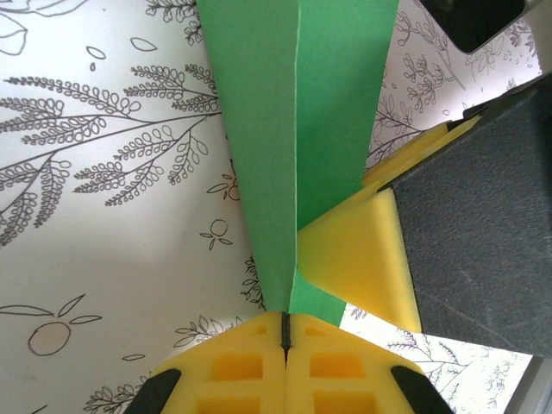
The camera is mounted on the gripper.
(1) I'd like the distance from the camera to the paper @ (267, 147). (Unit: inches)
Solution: 3.9 in
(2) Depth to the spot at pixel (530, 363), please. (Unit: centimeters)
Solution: 25.8 cm
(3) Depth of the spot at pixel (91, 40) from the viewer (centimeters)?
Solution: 8.8 cm
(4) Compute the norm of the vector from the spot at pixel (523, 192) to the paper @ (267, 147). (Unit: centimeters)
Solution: 6.4 cm
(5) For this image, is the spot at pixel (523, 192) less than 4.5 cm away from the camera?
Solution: no
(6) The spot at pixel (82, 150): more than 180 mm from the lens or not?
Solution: no
